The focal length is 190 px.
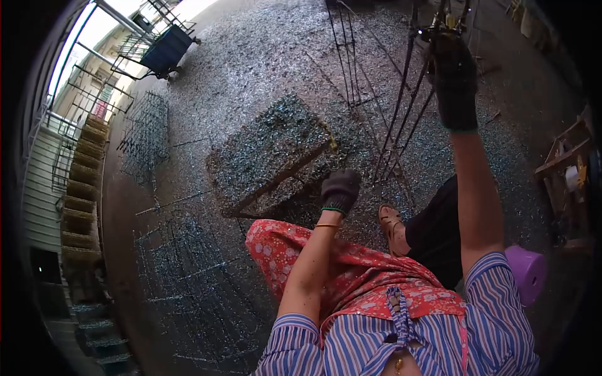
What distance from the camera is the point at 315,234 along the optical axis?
40.6 centimetres

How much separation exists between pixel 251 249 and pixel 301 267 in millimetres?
172

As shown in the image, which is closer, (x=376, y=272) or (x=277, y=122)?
(x=376, y=272)

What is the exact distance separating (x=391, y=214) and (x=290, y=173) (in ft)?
1.37

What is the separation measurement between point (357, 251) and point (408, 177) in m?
0.48

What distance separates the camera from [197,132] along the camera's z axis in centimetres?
121.4

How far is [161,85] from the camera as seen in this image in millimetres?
1765

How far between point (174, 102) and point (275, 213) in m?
1.65

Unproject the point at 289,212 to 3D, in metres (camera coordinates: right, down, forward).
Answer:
(-0.077, 0.106, 0.856)

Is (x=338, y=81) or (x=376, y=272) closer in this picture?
(x=376, y=272)

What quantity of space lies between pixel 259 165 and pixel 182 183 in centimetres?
86.2

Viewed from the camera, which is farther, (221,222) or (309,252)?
(221,222)

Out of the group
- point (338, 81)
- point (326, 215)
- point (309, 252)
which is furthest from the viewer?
point (338, 81)

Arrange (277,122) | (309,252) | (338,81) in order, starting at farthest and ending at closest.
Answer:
(338,81) > (277,122) > (309,252)

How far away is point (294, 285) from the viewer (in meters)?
0.32

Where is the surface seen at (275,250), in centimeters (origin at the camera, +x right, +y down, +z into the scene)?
(-7.4, 14.7, 43.3)

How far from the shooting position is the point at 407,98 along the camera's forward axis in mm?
815

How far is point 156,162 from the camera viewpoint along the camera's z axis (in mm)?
1263

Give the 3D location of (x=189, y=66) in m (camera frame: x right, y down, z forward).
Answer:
(-1.298, -1.360, 1.518)

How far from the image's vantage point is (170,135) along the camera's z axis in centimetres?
133.1

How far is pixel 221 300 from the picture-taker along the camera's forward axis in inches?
30.10

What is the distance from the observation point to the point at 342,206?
1.437 feet

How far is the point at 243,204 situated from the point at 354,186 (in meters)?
0.41
